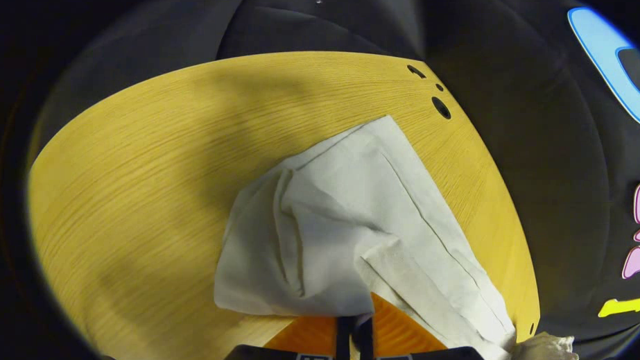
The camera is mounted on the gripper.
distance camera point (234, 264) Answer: 4.5 inches
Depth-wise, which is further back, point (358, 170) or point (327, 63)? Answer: point (327, 63)
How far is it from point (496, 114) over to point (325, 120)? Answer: 15.5 inches
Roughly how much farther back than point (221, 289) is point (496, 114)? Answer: 9.1 inches
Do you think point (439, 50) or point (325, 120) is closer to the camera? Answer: point (325, 120)
